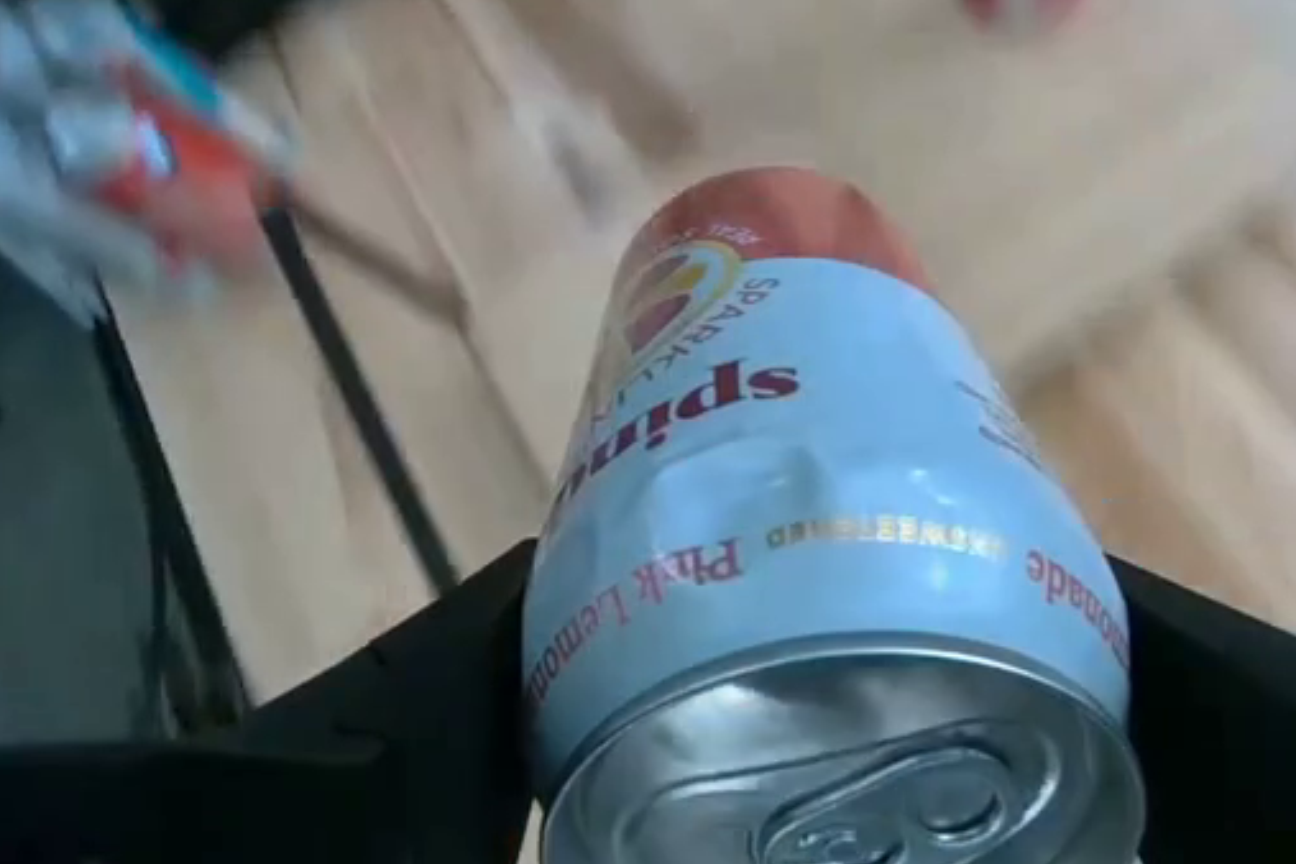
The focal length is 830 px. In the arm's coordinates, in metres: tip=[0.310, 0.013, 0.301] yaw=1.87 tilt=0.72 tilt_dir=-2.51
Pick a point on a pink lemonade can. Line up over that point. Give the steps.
Pink lemonade can: at (826, 561)
Spot straight below the gripper: (831, 573)
Gap right in the picture ≈ 0.008 m
Gap up in the picture ≈ -0.005 m
Picture right, in the arm's axes = (cos(yaw), sin(yaw)) = (cos(1.87), sin(1.87)) = (-0.295, 0.956)
Picture up, in the arm's axes = (-sin(yaw), cos(yaw)) = (-0.956, -0.295)
Move = gap right * picture right + gap up * picture up = 0.008 * (-0.295, 0.956) + (-0.005) * (-0.956, -0.295) = (0.002, 0.009) m
New position = tip + move = (0.310, 0.013) + (0.002, 0.009) = (0.312, 0.022) m
Length of the move = sqrt(0.002^2 + 0.009^2) = 0.009 m
Already lined up (within 0.02 m)? 0.009 < 0.02, so yes
